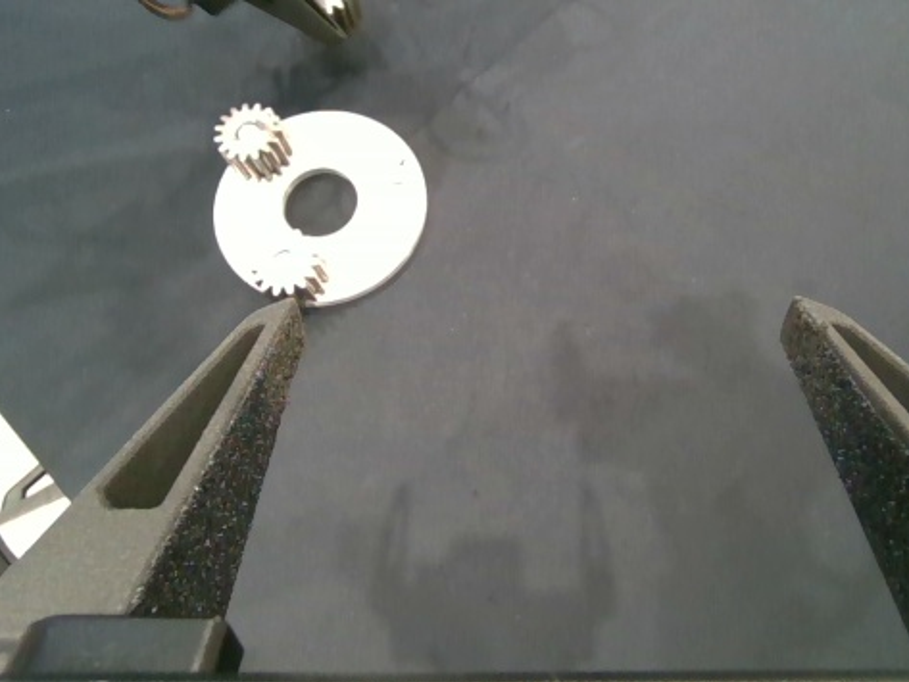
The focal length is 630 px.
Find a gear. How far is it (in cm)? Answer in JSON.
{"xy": [252, 143], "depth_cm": 38.9}
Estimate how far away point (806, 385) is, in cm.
11.6
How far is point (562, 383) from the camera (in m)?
0.376
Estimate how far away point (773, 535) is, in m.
0.350
